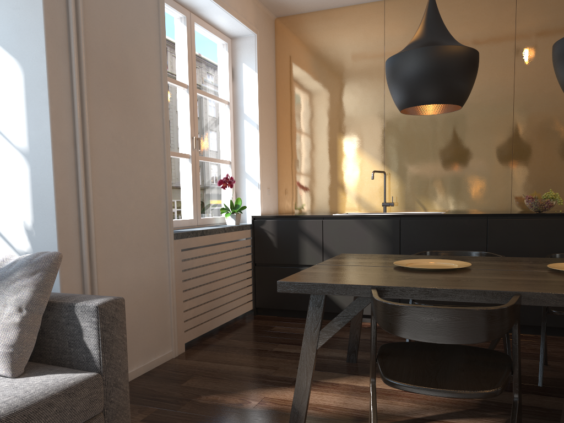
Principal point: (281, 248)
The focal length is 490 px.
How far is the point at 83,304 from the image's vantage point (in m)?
1.76

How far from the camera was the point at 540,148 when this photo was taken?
13.2 feet

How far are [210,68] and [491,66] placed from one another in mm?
51266

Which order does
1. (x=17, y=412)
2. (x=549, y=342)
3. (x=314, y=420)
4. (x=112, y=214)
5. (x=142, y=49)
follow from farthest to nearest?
(x=549, y=342) → (x=142, y=49) → (x=112, y=214) → (x=314, y=420) → (x=17, y=412)

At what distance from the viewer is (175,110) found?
48.7 metres

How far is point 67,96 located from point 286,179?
108 inches

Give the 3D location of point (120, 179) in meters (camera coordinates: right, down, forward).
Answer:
(-0.89, -0.38, 2.68)

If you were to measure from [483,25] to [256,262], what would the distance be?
2.78 m

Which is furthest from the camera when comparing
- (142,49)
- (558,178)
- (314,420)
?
(558,178)

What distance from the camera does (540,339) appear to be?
3.46 meters

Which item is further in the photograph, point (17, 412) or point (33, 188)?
point (33, 188)

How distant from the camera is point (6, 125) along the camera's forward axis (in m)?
2.33

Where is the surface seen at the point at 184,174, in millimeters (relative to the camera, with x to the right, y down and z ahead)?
(-5118, -3886, 25645)

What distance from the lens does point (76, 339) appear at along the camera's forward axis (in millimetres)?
1779

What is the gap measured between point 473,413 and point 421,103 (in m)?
1.44

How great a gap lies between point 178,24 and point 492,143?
24.0 m

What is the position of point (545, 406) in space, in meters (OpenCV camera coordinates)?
(1.26, 0.76, 2.33)

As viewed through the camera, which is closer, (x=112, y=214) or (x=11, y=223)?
(x=11, y=223)

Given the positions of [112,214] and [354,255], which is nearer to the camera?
[112,214]

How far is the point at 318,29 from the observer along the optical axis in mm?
4601

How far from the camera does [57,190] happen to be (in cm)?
227

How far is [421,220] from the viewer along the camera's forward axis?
3.75m

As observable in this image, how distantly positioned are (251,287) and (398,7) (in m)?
2.81
